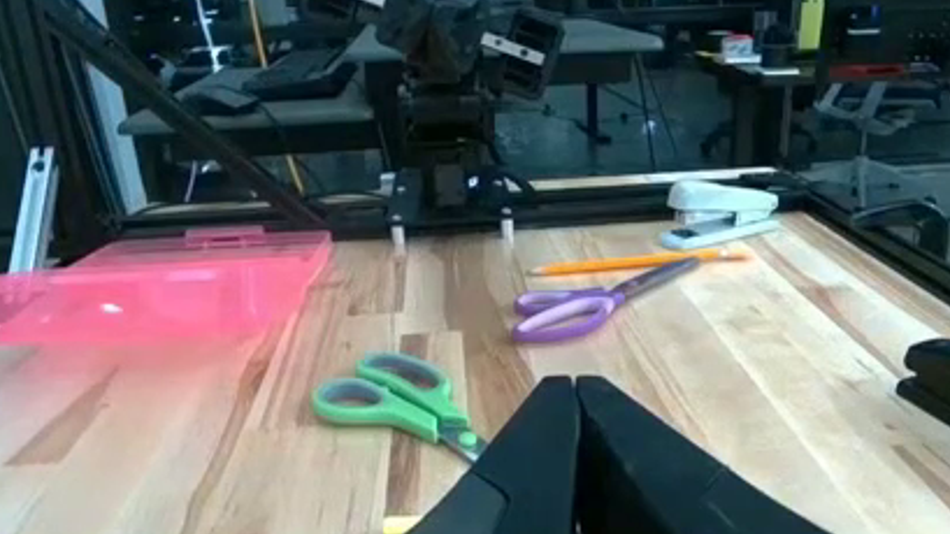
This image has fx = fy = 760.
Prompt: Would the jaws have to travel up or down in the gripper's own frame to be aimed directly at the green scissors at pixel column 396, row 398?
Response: It's down.

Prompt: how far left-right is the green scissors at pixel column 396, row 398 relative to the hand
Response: About 3.1 inches to the left, I think.

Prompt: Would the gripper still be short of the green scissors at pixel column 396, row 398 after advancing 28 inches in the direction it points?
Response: No

